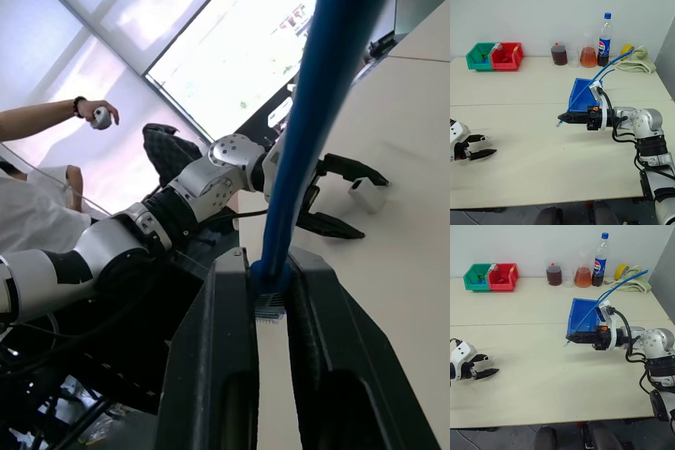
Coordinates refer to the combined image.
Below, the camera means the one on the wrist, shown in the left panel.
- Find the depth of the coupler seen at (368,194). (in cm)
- 37.6 cm
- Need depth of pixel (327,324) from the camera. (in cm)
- 6.5 cm
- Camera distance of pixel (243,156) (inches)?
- 16.9 in
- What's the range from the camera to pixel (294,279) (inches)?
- 3.2 in
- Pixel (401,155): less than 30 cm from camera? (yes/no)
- no
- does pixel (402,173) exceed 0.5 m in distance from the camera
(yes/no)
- no
